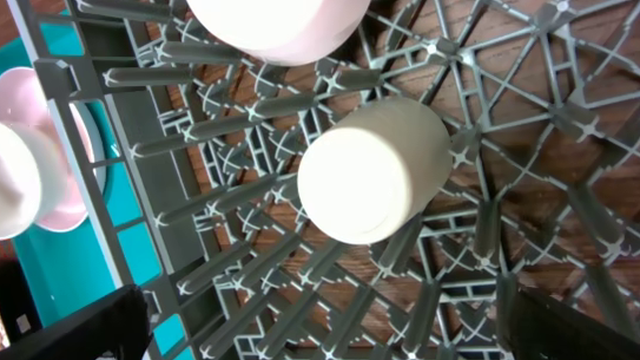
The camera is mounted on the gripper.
Checking: how far is point [309, 275] from my camera right now? Round it. Tell me briefly. Answer: Approximately 24 cm.
If I'm looking through this camera, how far away is point [353, 53]? Round it. Tell me briefly. Answer: I'd estimate 27 cm.
Ranking point [72, 229] and point [363, 122] by distance from the camera, which comes out farther? Tell me briefly. Answer: Point [72, 229] is the more distant one.
How far from the camera would you say point [4, 144] is? Round it. Tell me briefly. Answer: That's 38 cm.
What's the depth to point [378, 131]? Round it. Tell me briefly. Answer: 17 cm from the camera.
